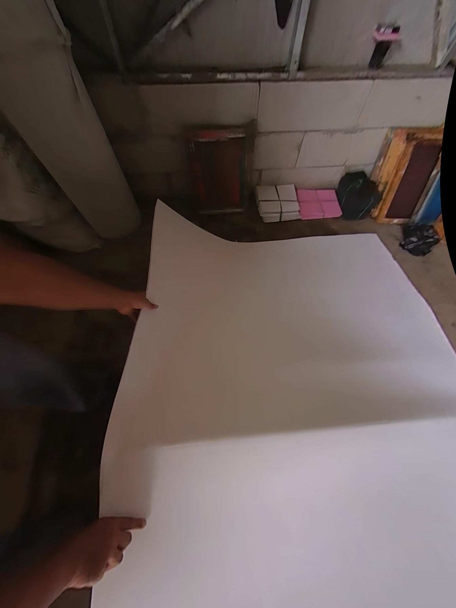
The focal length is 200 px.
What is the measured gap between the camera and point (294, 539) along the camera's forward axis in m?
0.698

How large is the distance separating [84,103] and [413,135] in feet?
5.169

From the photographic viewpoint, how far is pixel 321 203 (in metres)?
1.334

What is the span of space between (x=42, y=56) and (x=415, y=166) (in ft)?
5.582

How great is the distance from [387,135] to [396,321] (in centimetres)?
105.2

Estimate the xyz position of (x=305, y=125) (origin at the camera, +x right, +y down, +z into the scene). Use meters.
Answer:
(0.423, -0.974, 1.091)

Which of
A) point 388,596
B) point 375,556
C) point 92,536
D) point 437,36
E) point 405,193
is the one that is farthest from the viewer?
point 405,193

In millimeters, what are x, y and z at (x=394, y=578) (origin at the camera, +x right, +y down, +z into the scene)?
(494, 816, 593)

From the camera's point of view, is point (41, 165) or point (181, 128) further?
point (181, 128)

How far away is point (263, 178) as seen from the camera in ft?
4.236

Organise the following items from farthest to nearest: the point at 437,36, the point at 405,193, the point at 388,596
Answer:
the point at 405,193 > the point at 437,36 > the point at 388,596

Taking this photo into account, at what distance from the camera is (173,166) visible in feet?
3.716

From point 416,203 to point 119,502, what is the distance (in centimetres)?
193.6

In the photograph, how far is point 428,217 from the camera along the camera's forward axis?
1.237m

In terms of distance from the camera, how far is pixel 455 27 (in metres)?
0.841

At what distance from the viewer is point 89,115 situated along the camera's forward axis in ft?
2.638

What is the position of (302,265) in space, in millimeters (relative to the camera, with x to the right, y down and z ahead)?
(412, -215, 1105)

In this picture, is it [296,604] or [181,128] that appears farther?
[181,128]

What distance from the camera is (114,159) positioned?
94.8 centimetres

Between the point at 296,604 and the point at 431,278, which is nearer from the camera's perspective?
the point at 296,604

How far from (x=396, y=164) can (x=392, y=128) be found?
0.184 metres

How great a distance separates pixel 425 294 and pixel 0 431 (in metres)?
2.016

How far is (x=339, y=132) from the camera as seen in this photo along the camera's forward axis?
1132 millimetres
